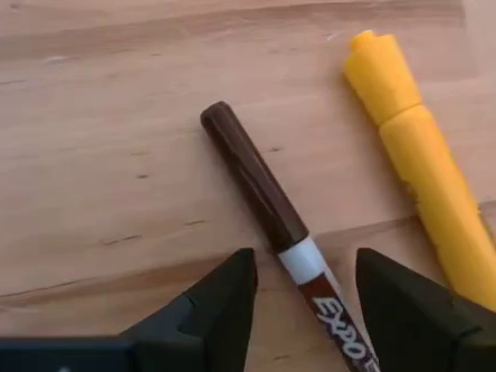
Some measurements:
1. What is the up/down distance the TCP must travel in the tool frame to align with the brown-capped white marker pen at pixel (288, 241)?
Up by 0.8 cm.
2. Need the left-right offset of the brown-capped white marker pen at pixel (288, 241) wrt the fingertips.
Left by 0.6 cm.
